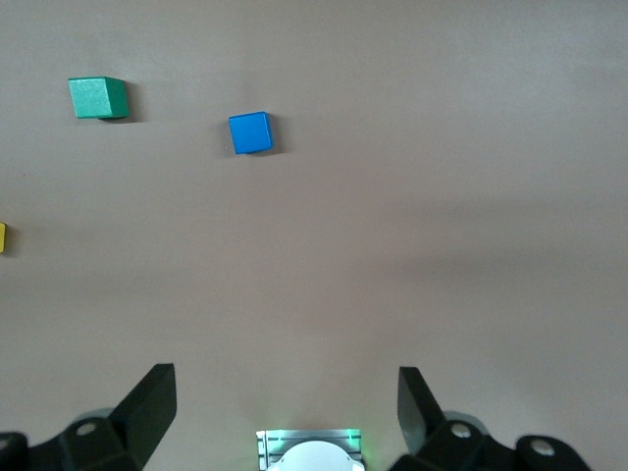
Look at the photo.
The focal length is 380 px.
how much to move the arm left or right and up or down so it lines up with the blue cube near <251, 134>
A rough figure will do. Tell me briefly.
I'd say 3 in left and 6 in up.
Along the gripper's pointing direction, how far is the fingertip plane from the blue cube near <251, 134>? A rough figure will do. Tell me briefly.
14 in in the pointing direction.
